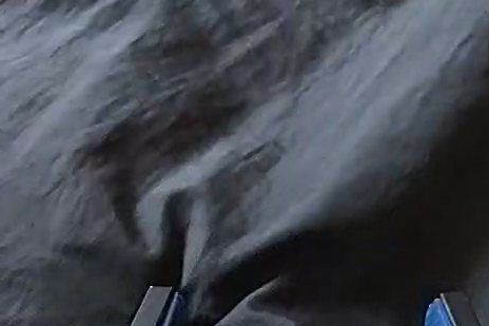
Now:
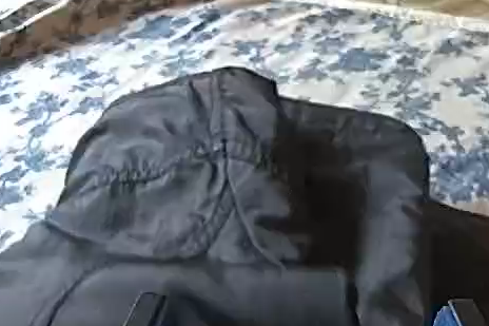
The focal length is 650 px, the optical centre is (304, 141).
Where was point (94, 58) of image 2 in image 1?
out of view
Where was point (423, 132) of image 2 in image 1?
out of view
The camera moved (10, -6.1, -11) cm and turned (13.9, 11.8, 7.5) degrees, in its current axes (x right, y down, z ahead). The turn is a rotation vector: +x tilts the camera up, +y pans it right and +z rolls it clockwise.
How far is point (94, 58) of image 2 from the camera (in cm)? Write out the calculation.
Match in image 1: out of view, so can't triangulate
Depth by eye ≈ 62.2 cm
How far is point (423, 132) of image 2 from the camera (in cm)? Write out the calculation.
Match in image 1: out of view, so can't triangulate
Depth by eye ≈ 51.7 cm
